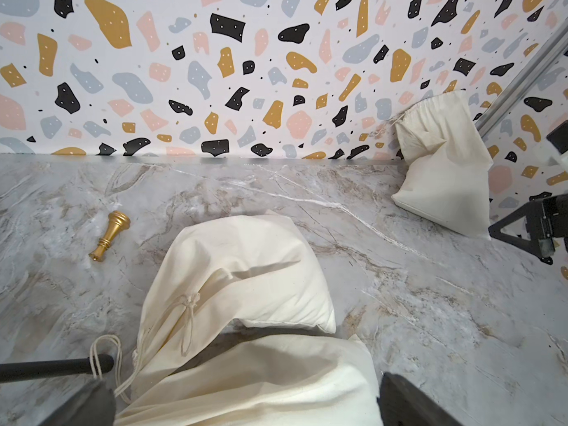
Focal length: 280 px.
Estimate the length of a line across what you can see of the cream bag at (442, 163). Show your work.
True size ≈ 27.4 cm
Edge pixels: (441, 224), (444, 93)
Size in the image = √((444 - 441)² + (224 - 93)²) = 131 px
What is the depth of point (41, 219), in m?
0.376
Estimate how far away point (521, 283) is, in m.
0.520
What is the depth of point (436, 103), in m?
0.585
